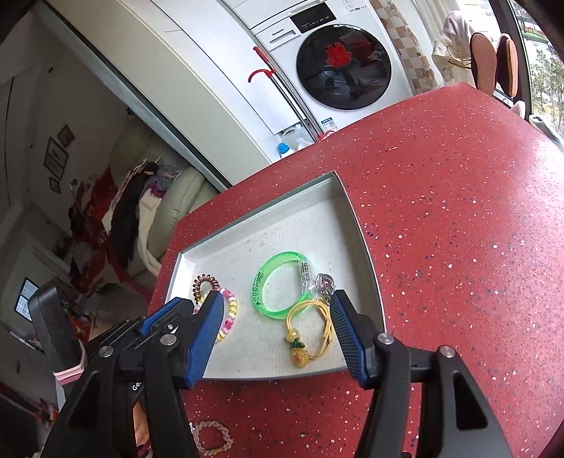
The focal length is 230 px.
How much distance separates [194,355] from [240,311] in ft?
0.632

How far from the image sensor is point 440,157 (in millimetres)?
219

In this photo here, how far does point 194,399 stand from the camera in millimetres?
206

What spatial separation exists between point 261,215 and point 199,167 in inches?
37.43

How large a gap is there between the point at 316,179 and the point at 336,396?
0.231 meters

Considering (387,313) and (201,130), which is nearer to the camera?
(387,313)

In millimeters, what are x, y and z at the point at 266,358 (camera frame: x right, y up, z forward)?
(-15, -127, 195)

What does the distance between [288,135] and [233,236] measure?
43.38 inches

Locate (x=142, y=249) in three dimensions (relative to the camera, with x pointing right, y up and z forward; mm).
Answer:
(-702, -96, 977)

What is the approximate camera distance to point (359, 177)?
0.280m

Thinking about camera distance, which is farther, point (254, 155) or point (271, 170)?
point (254, 155)

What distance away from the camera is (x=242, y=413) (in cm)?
16.9

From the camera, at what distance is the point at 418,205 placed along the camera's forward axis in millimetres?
206

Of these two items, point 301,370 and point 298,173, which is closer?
point 301,370

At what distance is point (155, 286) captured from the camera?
17.07 inches

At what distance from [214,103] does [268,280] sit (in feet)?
2.877

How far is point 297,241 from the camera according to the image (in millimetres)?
272

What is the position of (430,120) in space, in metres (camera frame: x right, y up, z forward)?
(0.229, 0.169, 0.262)

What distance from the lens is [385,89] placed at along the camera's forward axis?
3.095ft

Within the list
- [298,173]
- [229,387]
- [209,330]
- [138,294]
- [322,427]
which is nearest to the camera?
[209,330]

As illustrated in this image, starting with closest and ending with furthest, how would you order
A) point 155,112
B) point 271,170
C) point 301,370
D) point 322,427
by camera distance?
point 322,427
point 301,370
point 271,170
point 155,112

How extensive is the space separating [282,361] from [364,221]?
16.7cm

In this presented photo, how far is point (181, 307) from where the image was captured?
19.5 centimetres
